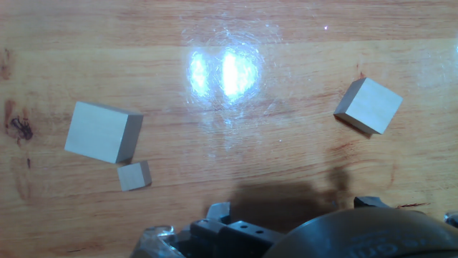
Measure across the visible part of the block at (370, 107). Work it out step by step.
Physical size ≈ 6.2 cm
Opposite edges: (345, 93), (391, 119)
Size in pixels = √((391 - 345)² + (119 - 93)²) = 53 px
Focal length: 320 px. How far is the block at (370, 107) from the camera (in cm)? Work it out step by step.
Distance = focal length × physical size / size in pixels = 320 × 6.2 / 53 = 37.4 cm
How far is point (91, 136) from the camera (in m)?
0.367
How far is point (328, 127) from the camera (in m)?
0.426
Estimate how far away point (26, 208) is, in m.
0.431
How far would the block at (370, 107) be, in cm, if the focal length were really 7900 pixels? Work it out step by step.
Distance = focal length × physical size / size in pixels = 7900 × 6.2 / 53 = 924.2 cm
